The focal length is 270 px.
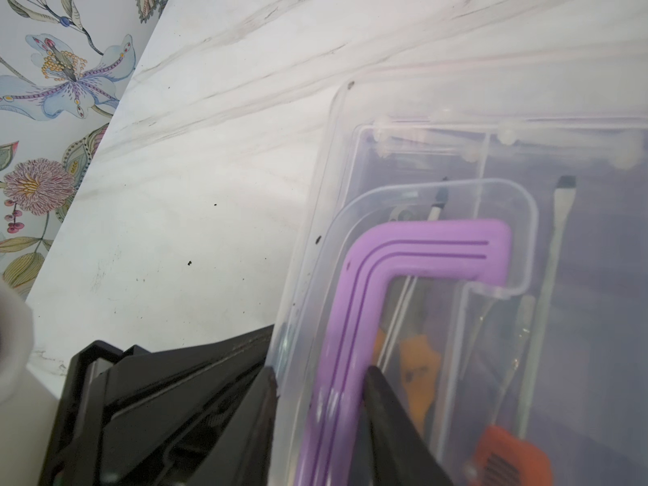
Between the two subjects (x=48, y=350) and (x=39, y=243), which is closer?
(x=48, y=350)

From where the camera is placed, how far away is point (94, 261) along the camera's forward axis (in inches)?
15.17

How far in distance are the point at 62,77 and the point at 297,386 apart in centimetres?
61.2

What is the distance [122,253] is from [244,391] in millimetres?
338

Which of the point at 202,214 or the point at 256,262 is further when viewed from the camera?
the point at 202,214

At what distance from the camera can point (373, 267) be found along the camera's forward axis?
0.101 metres

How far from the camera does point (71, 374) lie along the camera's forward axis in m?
0.129

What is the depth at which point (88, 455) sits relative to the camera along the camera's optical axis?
3.91 inches

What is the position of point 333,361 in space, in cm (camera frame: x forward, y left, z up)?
(10.0, -0.3, -3.9)

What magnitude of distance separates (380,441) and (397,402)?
0.010 meters

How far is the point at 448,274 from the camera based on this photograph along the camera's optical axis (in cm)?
9.3

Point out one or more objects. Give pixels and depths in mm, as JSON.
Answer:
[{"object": "purple lid handle", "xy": [425, 252], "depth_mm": 95}]

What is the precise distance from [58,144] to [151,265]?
32.8cm

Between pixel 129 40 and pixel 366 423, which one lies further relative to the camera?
pixel 129 40

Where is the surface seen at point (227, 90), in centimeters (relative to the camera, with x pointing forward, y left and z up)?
(34.6, 12.8, 18.8)

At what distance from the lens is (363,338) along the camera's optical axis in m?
0.098

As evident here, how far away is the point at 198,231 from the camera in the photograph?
0.314 metres

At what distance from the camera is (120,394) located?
0.113 meters
